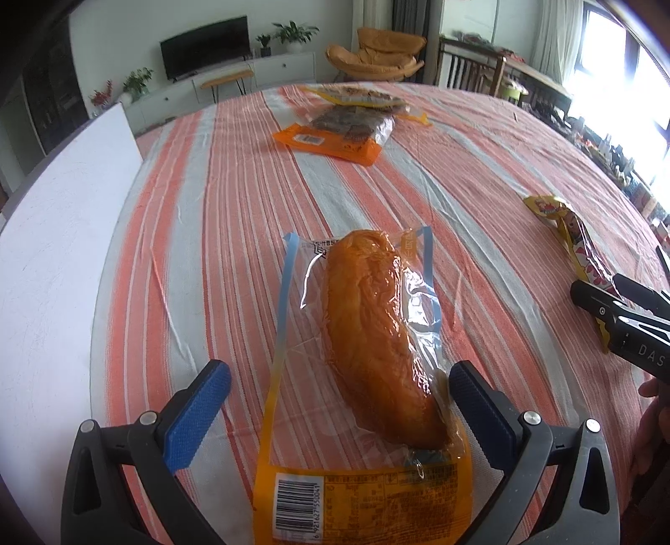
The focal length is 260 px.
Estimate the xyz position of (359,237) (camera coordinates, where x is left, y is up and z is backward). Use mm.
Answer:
(-11, 27, -131)

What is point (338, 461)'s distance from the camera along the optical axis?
0.091 m

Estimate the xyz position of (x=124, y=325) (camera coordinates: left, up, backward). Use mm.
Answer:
(137, -23, -122)

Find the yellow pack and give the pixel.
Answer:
[574,239]

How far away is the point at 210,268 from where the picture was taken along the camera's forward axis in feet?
0.476

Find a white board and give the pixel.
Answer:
(55, 235)

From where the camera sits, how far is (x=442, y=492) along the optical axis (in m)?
0.080

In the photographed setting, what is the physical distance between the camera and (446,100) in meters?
0.362

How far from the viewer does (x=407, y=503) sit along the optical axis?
0.078 metres

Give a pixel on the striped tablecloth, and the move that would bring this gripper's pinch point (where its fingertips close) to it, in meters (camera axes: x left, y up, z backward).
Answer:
[461, 168], offset (-0.121, 0.153, -0.083)

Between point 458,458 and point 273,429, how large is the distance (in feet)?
0.277

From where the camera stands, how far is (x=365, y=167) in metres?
0.204

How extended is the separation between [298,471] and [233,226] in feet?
0.500

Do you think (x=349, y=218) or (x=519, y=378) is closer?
(x=519, y=378)

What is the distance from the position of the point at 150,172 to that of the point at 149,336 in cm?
22.6

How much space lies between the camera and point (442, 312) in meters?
0.130

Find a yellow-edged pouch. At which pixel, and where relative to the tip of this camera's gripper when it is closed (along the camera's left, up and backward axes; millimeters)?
(360,99), offset (-25, 247, -101)

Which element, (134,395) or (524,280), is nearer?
(134,395)

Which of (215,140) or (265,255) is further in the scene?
(215,140)

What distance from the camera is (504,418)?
6.1 cm
